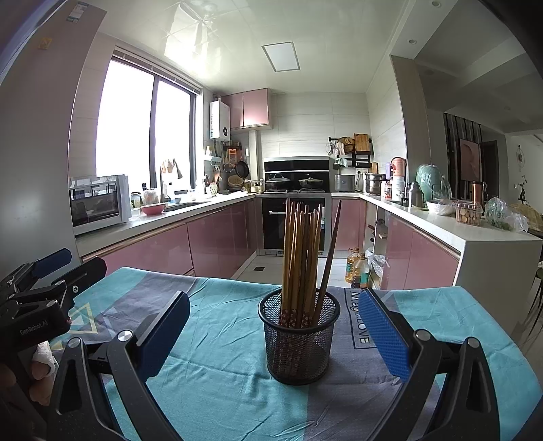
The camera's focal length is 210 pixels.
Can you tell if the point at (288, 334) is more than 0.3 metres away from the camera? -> Nope.
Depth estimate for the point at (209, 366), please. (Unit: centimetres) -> 22.3 centimetres.
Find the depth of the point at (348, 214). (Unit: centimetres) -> 223.1 centimetres.
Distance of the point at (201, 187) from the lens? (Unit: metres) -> 2.291 metres.
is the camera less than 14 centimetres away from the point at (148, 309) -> Nope.
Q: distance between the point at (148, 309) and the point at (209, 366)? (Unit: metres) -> 0.195 metres.
